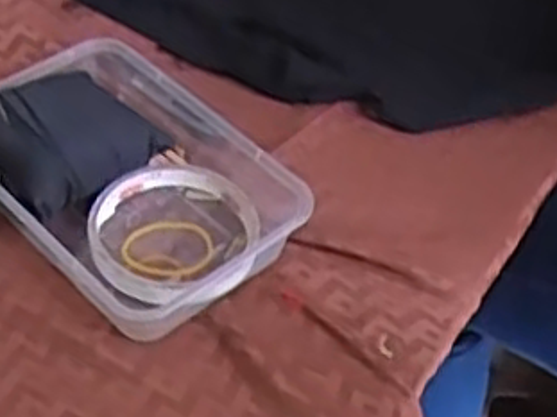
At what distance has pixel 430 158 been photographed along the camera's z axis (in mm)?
603

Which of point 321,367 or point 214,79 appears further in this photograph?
point 214,79

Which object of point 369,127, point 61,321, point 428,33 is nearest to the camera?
point 61,321

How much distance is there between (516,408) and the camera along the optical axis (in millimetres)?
1203

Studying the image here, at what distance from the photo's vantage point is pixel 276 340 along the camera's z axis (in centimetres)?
50.9

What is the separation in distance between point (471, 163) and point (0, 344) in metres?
0.278

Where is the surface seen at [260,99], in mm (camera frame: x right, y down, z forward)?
(-11, -64, 626)

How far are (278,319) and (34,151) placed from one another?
14.5 cm

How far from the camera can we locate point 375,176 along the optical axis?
58.8cm

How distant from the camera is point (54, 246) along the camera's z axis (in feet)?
1.638

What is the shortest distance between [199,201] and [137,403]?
0.410 feet

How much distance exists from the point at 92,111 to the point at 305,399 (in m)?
0.181

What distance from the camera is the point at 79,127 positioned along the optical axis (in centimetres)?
52.8

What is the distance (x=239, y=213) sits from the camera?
1.814ft

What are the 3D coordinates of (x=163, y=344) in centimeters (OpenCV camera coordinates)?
(-5.4, 6.4, 50.3)

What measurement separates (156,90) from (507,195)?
205mm

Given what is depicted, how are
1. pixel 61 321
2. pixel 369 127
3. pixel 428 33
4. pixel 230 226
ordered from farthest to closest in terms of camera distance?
pixel 428 33
pixel 369 127
pixel 230 226
pixel 61 321

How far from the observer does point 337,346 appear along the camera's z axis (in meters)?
0.509

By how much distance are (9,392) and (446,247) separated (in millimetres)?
233

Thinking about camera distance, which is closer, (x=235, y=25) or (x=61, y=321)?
(x=61, y=321)

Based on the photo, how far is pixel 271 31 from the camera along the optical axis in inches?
25.59

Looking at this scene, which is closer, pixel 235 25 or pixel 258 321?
pixel 258 321

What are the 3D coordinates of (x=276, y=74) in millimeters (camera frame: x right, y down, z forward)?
(-1, -78, 628)
